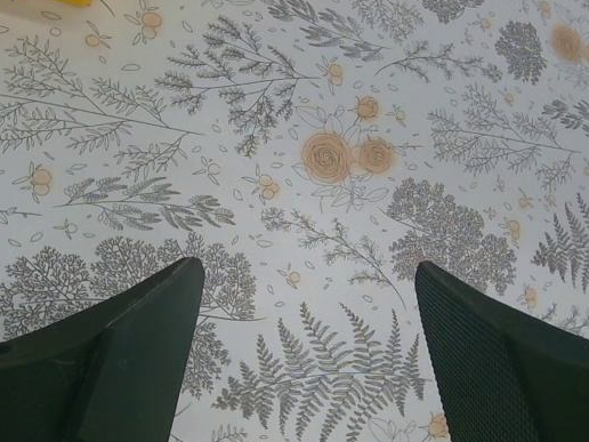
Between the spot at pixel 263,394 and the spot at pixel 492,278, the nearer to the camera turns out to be the spot at pixel 263,394.
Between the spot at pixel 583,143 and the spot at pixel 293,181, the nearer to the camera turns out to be the spot at pixel 293,181.
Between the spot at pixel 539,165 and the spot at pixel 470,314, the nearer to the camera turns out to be the spot at pixel 470,314.
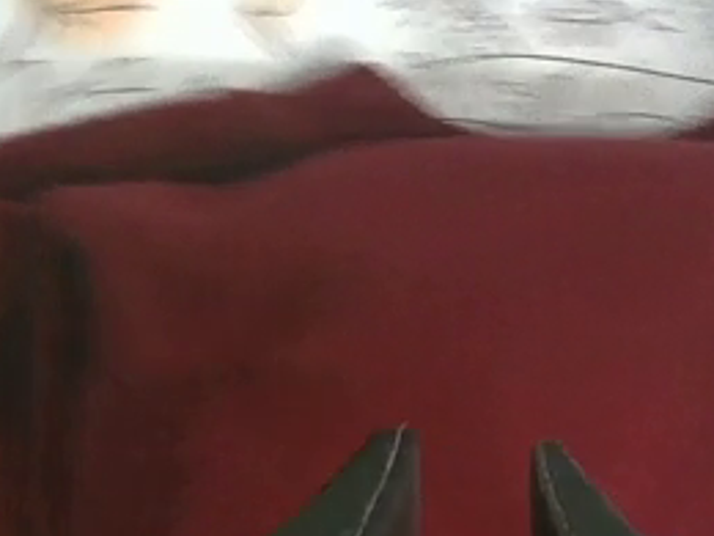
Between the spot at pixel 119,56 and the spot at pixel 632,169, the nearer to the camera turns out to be the spot at pixel 119,56.
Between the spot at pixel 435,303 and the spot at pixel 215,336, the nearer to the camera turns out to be the spot at pixel 215,336.
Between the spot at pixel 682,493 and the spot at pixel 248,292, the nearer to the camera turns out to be the spot at pixel 248,292.
